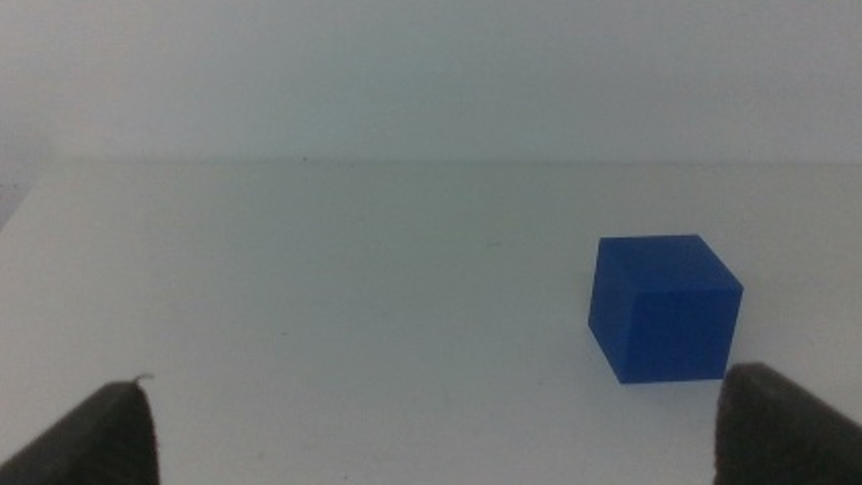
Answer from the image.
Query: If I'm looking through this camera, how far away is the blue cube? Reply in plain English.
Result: Approximately 41 cm.
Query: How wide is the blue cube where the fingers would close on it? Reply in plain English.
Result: Looks like 7 cm.
